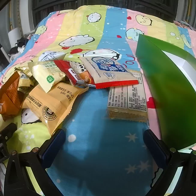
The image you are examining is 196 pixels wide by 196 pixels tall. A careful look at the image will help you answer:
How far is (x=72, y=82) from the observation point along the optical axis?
113mm

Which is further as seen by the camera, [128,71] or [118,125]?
[128,71]

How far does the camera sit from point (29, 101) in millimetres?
104

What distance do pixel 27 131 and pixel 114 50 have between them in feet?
0.981

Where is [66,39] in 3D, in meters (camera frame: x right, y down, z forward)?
(-0.155, -0.283, 0.371)

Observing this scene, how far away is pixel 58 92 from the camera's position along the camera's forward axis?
0.115 meters

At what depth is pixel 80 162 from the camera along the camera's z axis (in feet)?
0.259

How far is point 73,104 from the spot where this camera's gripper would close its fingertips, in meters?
0.057

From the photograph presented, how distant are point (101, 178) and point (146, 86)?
15.9 centimetres

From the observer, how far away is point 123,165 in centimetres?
7.4

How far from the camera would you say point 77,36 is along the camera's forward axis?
1.273 ft

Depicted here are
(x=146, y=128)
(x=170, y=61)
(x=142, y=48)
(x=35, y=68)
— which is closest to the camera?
(x=170, y=61)

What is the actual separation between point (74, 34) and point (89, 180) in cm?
53.9

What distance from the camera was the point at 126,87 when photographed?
0.128m

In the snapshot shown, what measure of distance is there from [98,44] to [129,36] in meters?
0.211

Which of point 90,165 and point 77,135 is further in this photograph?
point 77,135

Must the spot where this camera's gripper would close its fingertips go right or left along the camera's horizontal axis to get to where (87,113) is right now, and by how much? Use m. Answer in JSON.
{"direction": "left", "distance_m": 0.025}

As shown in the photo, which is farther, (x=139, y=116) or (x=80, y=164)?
(x=139, y=116)

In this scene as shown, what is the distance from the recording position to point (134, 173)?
0.067 metres

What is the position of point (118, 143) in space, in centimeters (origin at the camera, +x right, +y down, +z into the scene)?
(2.2, 5.0, 9.2)

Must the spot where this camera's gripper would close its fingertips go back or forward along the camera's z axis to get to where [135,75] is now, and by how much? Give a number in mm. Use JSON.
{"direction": "forward", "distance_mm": 19}

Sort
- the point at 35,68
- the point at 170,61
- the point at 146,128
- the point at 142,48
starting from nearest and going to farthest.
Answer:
the point at 170,61
the point at 146,128
the point at 35,68
the point at 142,48

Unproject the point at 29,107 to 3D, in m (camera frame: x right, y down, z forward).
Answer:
(-0.098, 0.012, 0.105)

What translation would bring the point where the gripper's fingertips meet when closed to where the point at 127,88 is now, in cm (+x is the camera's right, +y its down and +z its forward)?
(3.2, -5.7, 0.0)

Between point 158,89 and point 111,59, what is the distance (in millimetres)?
97

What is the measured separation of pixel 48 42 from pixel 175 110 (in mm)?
541

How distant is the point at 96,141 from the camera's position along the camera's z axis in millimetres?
96
